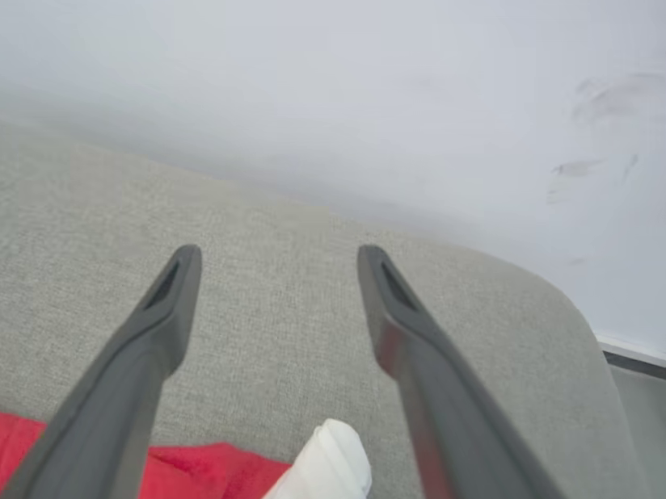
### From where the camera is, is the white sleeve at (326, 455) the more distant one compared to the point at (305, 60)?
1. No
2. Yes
1

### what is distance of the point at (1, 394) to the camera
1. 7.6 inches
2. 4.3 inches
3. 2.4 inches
1

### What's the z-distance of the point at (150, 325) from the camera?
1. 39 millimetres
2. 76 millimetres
2

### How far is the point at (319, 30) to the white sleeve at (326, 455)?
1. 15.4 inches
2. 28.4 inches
1

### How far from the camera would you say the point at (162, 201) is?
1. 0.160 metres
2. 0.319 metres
2

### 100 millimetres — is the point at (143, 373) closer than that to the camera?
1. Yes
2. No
1

